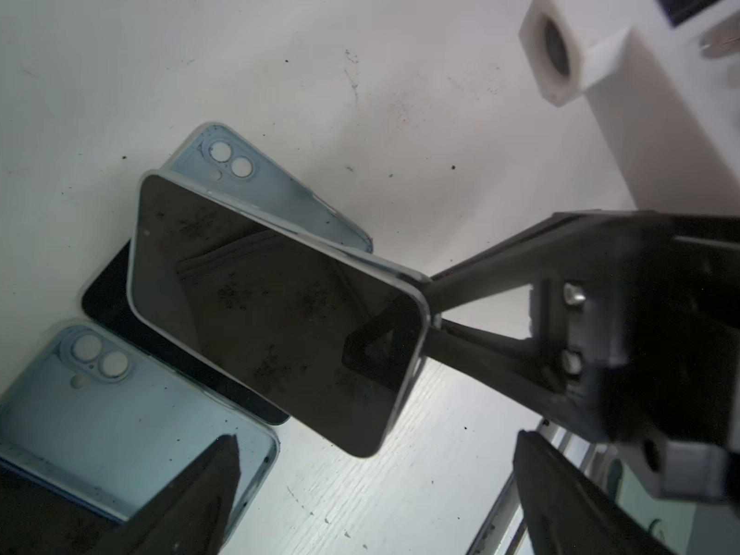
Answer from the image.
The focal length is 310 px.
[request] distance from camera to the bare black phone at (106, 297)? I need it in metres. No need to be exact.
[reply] 0.20 m.
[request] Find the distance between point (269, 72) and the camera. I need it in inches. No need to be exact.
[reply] 10 in.
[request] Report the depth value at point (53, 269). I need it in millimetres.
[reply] 202 mm.
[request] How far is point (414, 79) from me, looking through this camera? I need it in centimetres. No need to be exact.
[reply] 30 cm.
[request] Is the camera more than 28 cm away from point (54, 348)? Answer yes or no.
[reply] No.
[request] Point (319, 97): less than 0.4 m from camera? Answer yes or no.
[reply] Yes.
